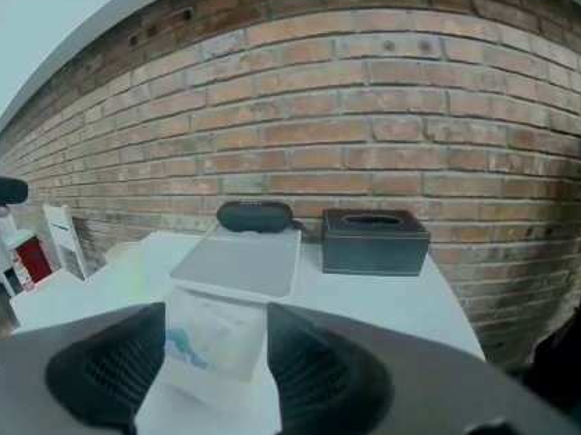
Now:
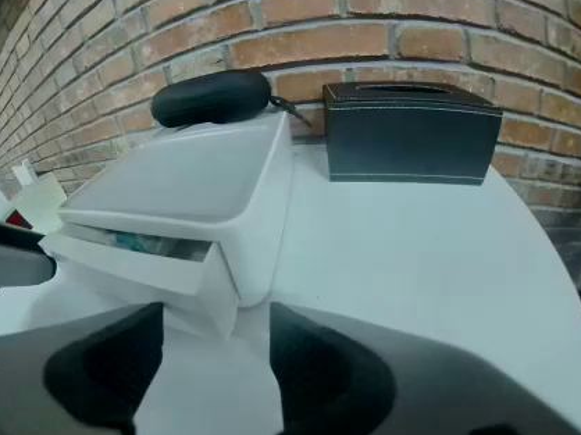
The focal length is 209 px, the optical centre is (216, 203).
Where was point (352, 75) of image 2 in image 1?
[342, 205]
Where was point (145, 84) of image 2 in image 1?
[201, 184]
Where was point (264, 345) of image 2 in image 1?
hidden
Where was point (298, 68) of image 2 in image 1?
[309, 197]
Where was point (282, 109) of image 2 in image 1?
[299, 229]
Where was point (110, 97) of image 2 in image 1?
[169, 184]
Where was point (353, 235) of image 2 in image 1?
[333, 305]
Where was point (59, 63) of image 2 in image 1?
[127, 144]
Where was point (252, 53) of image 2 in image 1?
[281, 184]
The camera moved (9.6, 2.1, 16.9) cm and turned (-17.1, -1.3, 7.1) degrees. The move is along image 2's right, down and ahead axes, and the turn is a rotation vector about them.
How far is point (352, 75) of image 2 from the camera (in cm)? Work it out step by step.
Match in image 1: (342, 205)
Lens distortion: too large to triangulate
Depth ≈ 24.0 cm
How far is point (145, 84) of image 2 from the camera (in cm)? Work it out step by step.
Match in image 1: (201, 184)
Lens distortion: too large to triangulate
Depth ≈ 37.2 cm
